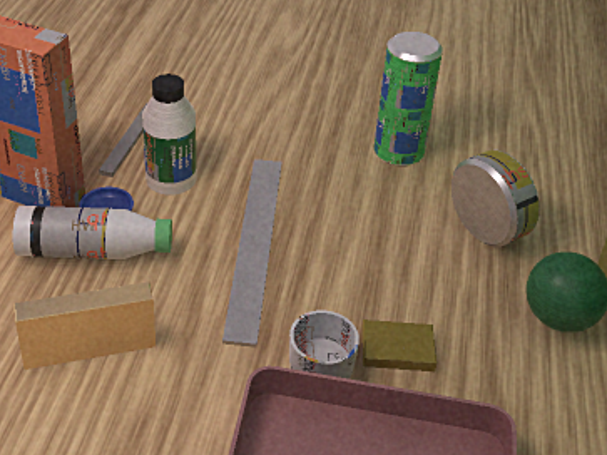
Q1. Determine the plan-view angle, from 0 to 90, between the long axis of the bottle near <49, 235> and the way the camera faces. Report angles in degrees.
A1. 86

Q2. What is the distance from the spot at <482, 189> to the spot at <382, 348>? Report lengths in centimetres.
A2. 18.4

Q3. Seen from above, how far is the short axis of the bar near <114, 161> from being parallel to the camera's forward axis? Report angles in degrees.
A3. 75

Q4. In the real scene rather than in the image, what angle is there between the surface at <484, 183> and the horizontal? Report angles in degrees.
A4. 89

